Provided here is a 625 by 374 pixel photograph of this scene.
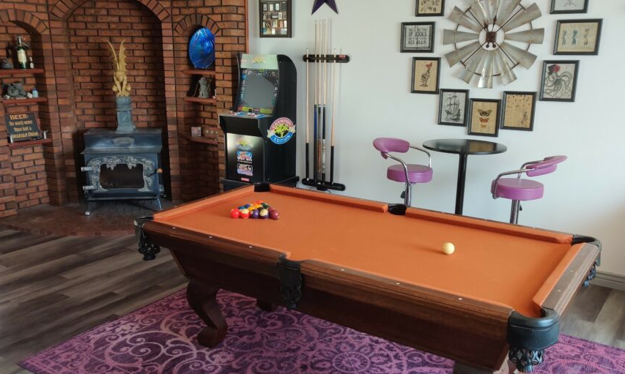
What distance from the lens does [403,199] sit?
5.05 meters

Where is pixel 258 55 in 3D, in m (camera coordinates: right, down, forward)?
(-0.52, -1.25, 5.27)

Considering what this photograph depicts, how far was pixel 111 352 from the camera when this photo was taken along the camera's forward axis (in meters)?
3.07

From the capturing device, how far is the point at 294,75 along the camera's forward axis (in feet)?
17.7

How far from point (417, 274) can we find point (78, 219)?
4.21m

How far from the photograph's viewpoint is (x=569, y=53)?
13.7 feet

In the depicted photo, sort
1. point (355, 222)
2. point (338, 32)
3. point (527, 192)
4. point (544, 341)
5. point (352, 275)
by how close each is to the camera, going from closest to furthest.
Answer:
point (544, 341)
point (352, 275)
point (355, 222)
point (527, 192)
point (338, 32)

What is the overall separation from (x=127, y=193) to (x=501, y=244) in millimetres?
4082

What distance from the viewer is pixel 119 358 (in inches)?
118

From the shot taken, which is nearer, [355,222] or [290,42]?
[355,222]

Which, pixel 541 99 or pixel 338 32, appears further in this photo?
pixel 338 32

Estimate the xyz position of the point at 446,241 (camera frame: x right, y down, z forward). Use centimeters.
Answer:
(64, 26, 262)

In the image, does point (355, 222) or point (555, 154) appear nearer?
point (355, 222)

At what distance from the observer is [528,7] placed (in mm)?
4267

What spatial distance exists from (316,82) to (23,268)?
3.06 meters

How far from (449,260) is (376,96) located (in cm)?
301

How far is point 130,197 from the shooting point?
5.58 m

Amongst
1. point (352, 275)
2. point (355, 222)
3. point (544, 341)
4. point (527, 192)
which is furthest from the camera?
point (527, 192)

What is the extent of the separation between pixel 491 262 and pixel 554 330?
0.61 metres

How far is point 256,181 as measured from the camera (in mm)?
5319

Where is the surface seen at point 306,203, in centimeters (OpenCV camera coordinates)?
(-4, 10, 329)

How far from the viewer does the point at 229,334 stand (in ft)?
10.8

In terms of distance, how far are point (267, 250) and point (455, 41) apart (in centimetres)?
306
